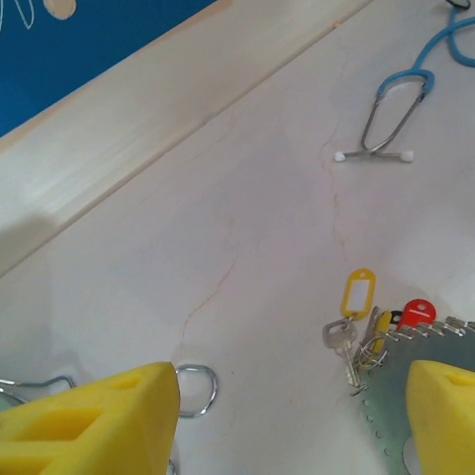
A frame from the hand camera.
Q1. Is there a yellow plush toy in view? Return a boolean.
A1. False

Q2. At which pixel can you see a yellow-tagged key, and how far away, in mm? Don't guess: give "N/A" if it isn't shown.
A2. (x=357, y=292), 311 mm

